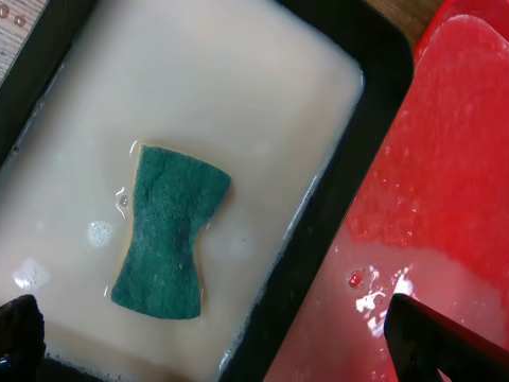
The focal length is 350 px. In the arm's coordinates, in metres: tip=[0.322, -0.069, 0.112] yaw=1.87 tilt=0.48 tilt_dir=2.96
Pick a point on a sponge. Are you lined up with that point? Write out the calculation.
Sponge: pixel (170, 232)
Where the gripper would land: (171, 244)
Offset right in the image: about -0.001 m
Offset up in the image: about 0.007 m
Image right, in the arm's axes = (cos(yaw), sin(yaw)) = (cos(1.87), sin(1.87)) = (-0.295, 0.956)
Image up, in the arm's axes = (-sin(yaw), cos(yaw)) = (-0.956, -0.295)
Move = offset right * image right + offset up * image up = -0.001 * (-0.295, 0.956) + 0.007 * (-0.956, -0.295) = (-0.006, -0.003) m
New position = tip + move = (0.322, -0.069) + (-0.006, -0.003) = (0.316, -0.072) m
Distance to move = sqrt((-0.006)^2 + (-0.003)^2) = 0.007 m
Lined up (within 0.02 m)? 0.007 < 0.02, so yes
